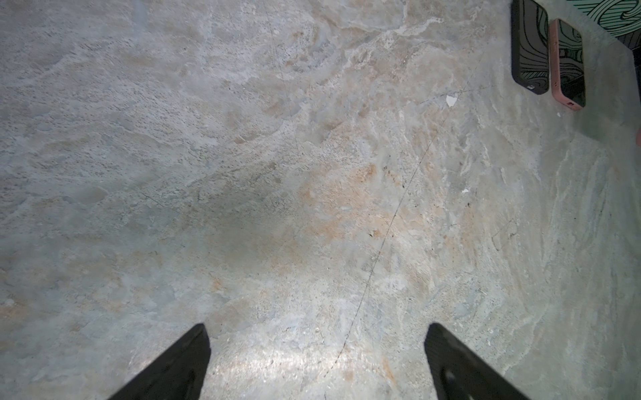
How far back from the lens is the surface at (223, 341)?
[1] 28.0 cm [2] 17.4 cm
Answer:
2
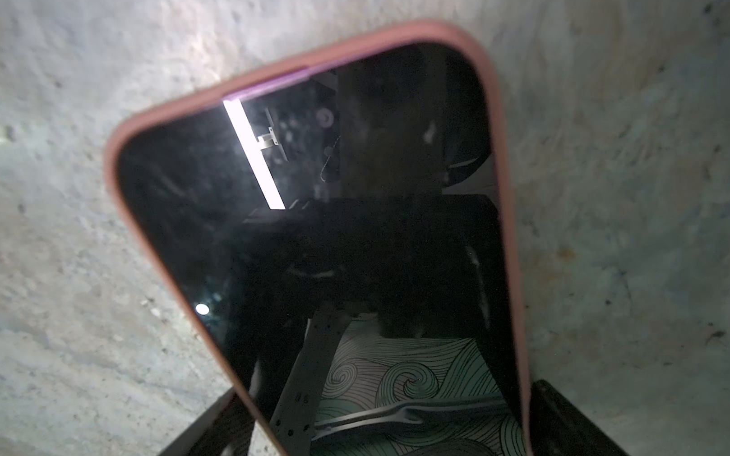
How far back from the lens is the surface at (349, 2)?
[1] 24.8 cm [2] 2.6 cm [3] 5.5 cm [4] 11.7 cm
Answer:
3
